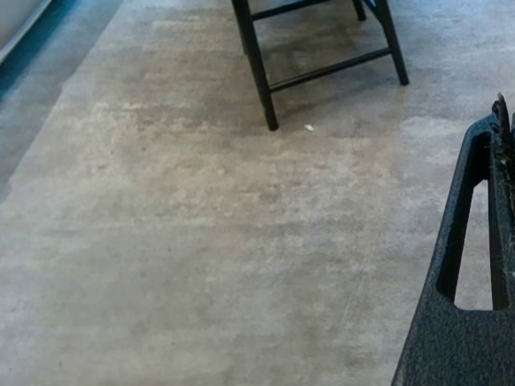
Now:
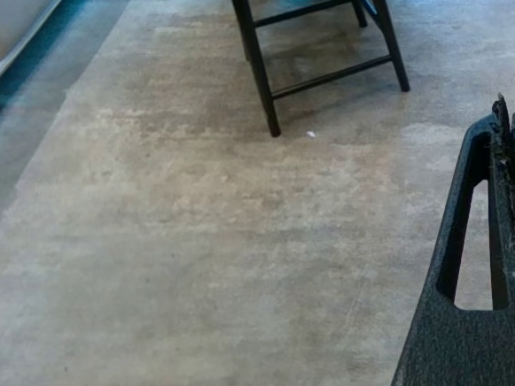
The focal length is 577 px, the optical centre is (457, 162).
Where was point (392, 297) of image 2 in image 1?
[390, 291]
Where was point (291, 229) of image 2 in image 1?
[288, 223]
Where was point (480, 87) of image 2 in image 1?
[480, 80]
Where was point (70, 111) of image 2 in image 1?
[66, 105]
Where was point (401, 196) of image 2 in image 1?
[400, 190]
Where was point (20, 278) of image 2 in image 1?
[14, 272]
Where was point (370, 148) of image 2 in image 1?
[368, 141]
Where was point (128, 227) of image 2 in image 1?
[123, 220]
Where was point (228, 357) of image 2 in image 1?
[224, 351]
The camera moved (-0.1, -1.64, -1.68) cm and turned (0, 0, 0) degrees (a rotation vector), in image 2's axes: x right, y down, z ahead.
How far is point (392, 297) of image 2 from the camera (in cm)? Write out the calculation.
Same point in image 1: (390, 291)
Lens distortion: small
With the camera's turn undone = (390, 291) rotated by (0, 0, 0) degrees = (390, 291)
Disparity in y = 291 - 297 = -6 px, too small to triangulate
Depth by eye ≈ 128.7 cm
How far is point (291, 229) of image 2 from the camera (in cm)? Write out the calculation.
Same point in image 1: (288, 223)
Lens distortion: small
With the camera's turn undone = (288, 223) rotated by (0, 0, 0) degrees = (288, 223)
Disparity in y = 223 - 229 = -6 px, too small to triangulate
Depth by eye ≈ 141.7 cm
